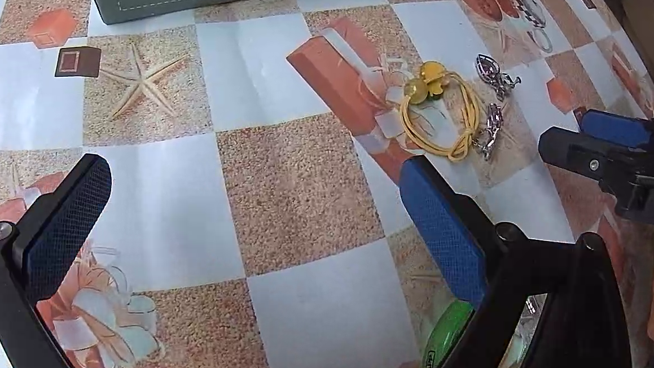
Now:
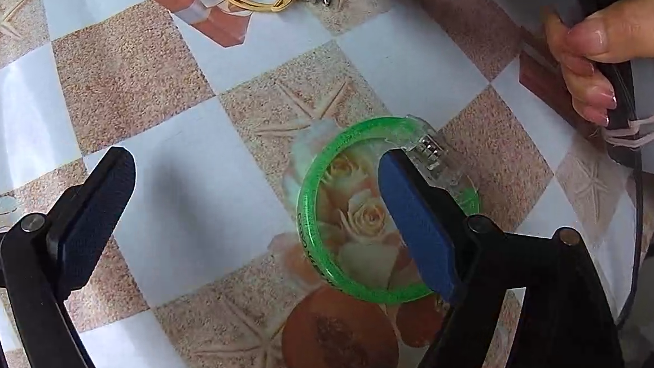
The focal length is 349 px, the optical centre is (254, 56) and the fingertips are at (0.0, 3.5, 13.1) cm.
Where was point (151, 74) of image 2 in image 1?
[328, 203]
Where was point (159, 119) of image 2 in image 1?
[331, 252]
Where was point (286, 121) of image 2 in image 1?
[436, 268]
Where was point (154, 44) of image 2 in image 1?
[334, 169]
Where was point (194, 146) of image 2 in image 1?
[359, 282]
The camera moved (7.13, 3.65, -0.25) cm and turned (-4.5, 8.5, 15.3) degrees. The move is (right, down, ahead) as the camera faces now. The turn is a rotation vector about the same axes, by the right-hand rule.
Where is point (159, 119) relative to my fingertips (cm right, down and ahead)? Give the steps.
In image 1: (331, 252)
Lens distortion: too large to triangulate
Depth ≈ 14.0 cm
Right of the camera ≈ -4.0 cm
Down from the camera ≈ 2.6 cm
From the fingertips = (right, down, depth) - fingertips = (-4.0, 2.6, 14.0) - (0.0, 3.5, 13.1) = (-4.0, -0.9, 0.9) cm
Between the fingers? maybe
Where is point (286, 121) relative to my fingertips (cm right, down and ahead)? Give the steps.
In image 1: (436, 268)
Lens distortion: too large to triangulate
Depth ≈ 14.2 cm
Right of the camera = (x - centre x) · depth / focal length = (286 - 254) · 14.2 / 349 = 1.3 cm
Down from the camera = (y - centre y) · depth / focal length = (121 - 56) · 14.2 / 349 = 2.6 cm
From the fingertips = (right, down, depth) - fingertips = (1.3, 2.6, 14.2) - (0.0, 3.5, 13.1) = (1.3, -0.9, 1.1) cm
Between the fingers? maybe
